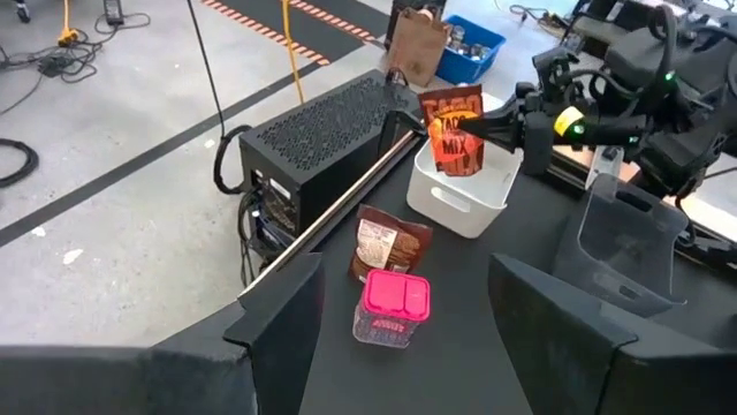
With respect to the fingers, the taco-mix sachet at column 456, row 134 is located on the right.
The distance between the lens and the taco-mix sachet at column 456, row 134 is 48.9 cm.
